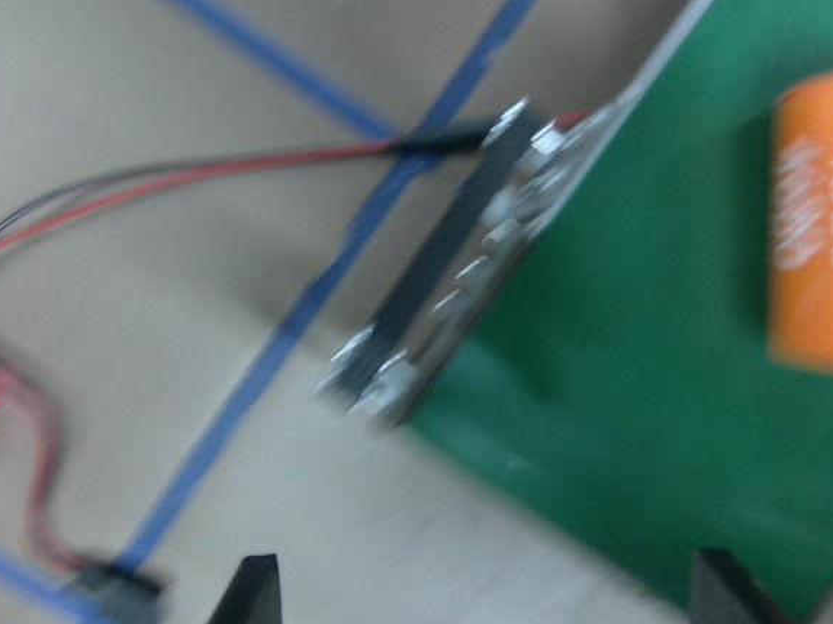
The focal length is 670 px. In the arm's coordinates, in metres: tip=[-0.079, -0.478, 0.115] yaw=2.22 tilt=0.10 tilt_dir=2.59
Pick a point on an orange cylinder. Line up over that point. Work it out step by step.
Orange cylinder: pixel (827, 283)
Going straight down, the gripper lands at: (431, 439)
Error right in the image ≈ 0.114 m
Error up in the image ≈ 0.064 m
Image right, in the arm's axes = (cos(yaw), sin(yaw)) = (cos(2.22), sin(2.22)) = (-0.605, 0.797)
Image up, in the arm's axes = (-sin(yaw), cos(yaw)) = (-0.797, -0.605)
Move = error right × image right + error up × image up = 0.114 × (-0.605, 0.797) + 0.064 × (-0.797, -0.605) = (-0.120, 0.052) m
Goal = tip + move = (-0.079, -0.478) + (-0.120, 0.052) = (-0.199, -0.426) m
Length of the move = √((-0.120)² + 0.052²) = 0.131 m
Lined up before moving (within 0.02 m)? 0.131 ≥ 0.02, so no
